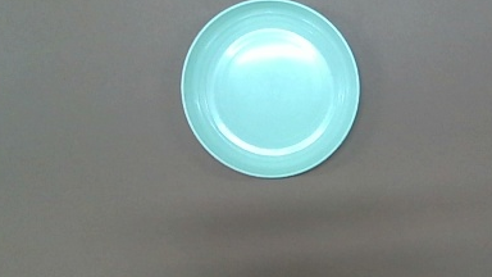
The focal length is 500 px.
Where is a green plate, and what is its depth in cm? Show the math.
Location: (269, 83)
Endpoints: (182, 88), (359, 88)
Size in pixels = 359 - 182 = 177 px
Actual size ~ 19.7 cm
Depth = focal length * actual size / size in pixels = 500 * 19.7 / 177 = 55.6 cm
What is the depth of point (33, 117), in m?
0.580
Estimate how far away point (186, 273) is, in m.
0.606
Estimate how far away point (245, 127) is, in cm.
57.6
